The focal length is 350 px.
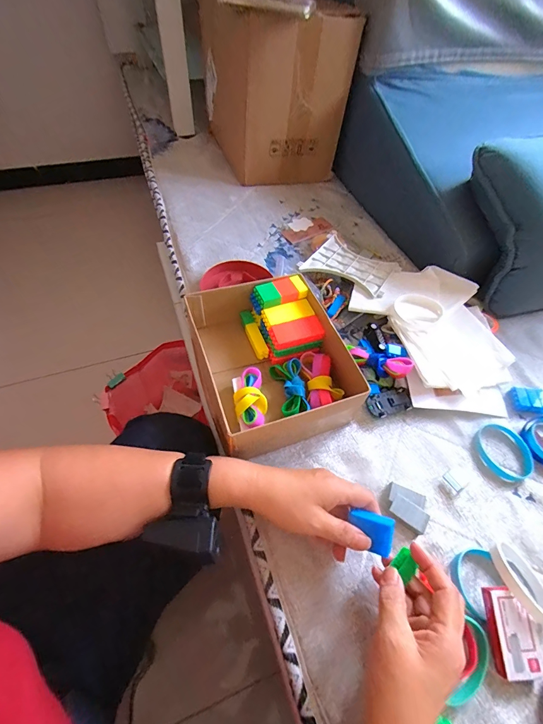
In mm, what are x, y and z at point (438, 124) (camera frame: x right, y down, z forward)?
(342, -487, 726)

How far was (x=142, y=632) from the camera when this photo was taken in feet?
1.32

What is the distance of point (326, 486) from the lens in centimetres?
33.9

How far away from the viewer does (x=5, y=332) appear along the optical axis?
1010mm

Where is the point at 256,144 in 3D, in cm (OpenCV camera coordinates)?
(-3.2, -45.5, 74.0)

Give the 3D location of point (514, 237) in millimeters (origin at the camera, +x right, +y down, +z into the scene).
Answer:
(348, -178, 506)

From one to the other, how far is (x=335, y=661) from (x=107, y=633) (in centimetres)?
25.0

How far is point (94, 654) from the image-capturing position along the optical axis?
0.38m

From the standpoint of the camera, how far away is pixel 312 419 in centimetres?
39.1

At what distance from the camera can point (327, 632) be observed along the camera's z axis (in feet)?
1.09

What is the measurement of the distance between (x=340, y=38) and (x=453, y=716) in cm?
93.2

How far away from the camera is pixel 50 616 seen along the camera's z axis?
0.38m

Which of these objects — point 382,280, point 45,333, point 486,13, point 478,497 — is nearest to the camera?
point 478,497

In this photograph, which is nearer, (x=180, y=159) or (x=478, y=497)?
(x=478, y=497)

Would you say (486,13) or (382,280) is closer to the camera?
(382,280)

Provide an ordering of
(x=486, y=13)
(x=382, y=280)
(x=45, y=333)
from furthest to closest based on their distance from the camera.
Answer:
(x=45, y=333), (x=486, y=13), (x=382, y=280)

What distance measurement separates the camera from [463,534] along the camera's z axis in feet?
1.29

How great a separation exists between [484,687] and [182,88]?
1153 mm

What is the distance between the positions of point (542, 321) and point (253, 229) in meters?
0.53

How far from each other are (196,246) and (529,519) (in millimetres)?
634

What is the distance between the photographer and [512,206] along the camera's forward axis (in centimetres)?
50.4

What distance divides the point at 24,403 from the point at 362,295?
3.187 ft

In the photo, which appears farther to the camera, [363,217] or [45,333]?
[45,333]
